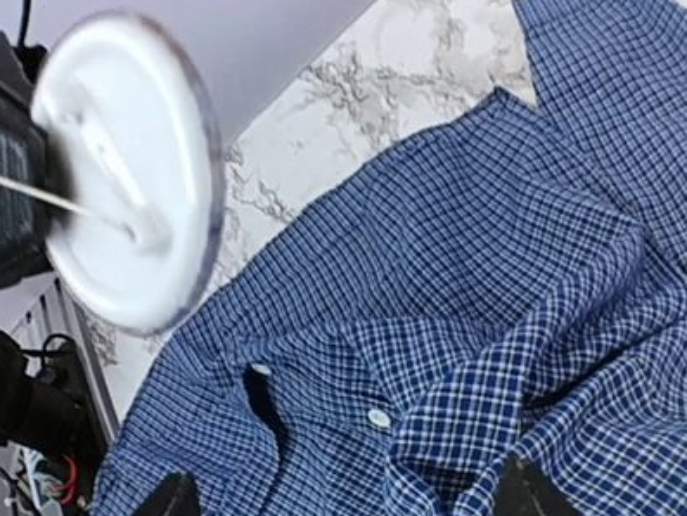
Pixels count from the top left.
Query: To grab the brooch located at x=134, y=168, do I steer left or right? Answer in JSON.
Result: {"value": "left"}
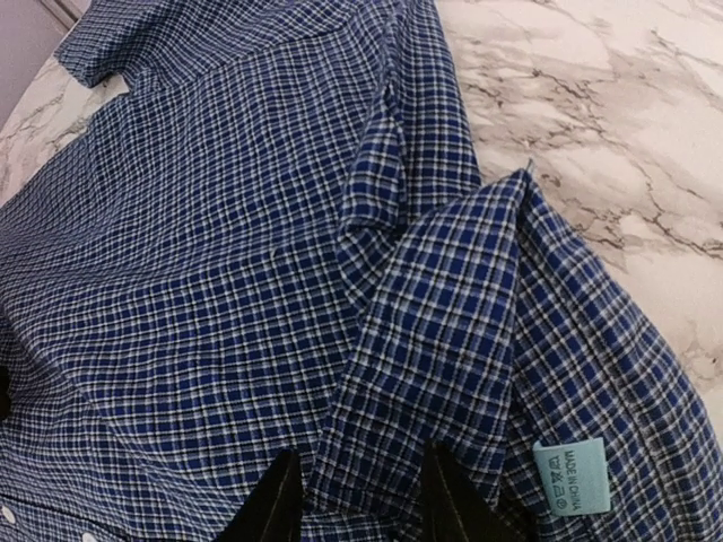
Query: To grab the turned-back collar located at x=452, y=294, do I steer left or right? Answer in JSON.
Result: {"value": "right"}
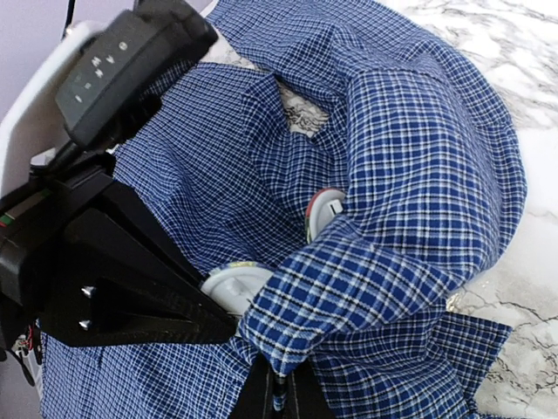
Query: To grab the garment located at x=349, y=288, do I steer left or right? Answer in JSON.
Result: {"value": "right"}
